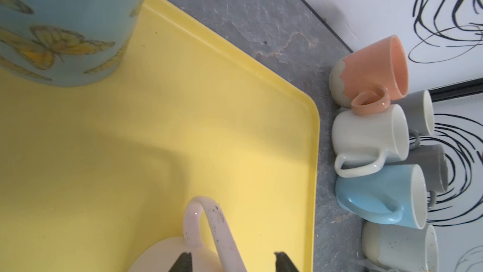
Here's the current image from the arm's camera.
From the camera's spot, on which side of the butterfly mug seen at (49, 20) should I tell someone to look for the blue mug seen at (385, 196), right or left?
right
If the orange mug seen at (369, 75) and the butterfly mug seen at (49, 20) got mixed up and traded places, where would the orange mug seen at (369, 75) sit relative to the butterfly mug seen at (49, 20) afterward, left or right?
left
If you ran np.fliplr on the photo, which side would the orange mug seen at (369, 75) appear on, right or left?
left
If an ultrasonic sensor beside the lens pinged both, which echo would return last: the blue mug seen at (385, 196) or the butterfly mug seen at (49, 20)?
the blue mug
